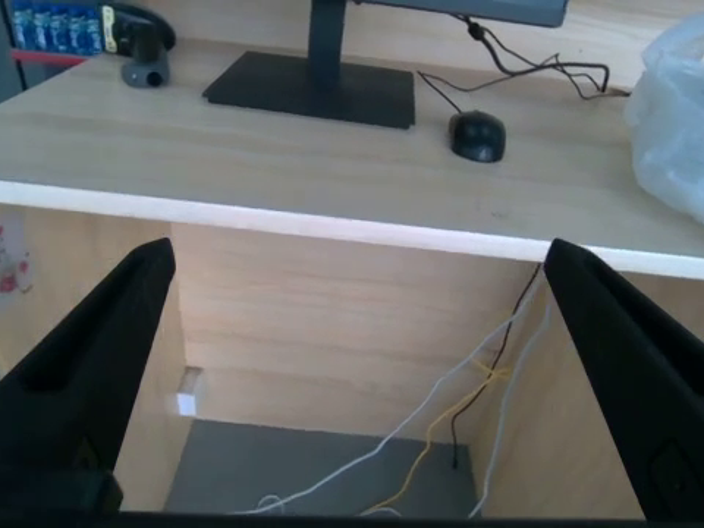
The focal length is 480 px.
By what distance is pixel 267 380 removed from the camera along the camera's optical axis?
109.4 centimetres

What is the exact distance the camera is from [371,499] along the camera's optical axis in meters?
1.08

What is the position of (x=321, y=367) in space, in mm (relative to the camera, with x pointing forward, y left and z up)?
(1064, 69, -232)

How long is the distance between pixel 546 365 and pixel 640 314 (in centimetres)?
85.9

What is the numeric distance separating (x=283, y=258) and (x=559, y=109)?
1.675ft

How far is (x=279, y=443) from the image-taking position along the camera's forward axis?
3.771ft

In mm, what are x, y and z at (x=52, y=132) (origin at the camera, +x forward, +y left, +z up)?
(392, 255, 112)

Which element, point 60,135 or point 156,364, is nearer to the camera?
point 60,135

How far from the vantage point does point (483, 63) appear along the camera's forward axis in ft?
2.44

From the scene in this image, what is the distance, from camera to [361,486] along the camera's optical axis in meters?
1.10

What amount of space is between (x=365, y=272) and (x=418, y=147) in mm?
467

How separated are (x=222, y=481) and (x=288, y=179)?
94.0cm

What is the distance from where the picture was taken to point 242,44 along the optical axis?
67.3cm

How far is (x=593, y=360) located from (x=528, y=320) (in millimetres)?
879

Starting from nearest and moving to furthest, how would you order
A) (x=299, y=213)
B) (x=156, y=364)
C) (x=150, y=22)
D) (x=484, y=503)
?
(x=299, y=213) < (x=150, y=22) < (x=156, y=364) < (x=484, y=503)

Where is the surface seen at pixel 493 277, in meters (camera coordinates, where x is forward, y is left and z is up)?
(0.911, -0.264, -0.027)

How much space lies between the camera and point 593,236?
352 mm

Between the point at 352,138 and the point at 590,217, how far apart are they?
21.6 cm

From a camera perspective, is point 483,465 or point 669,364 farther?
point 483,465

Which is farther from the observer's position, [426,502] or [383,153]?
[426,502]

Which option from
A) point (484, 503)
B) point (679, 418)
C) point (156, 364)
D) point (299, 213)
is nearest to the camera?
point (679, 418)

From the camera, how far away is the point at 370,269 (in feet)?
2.96

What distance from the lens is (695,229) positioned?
38.1 cm
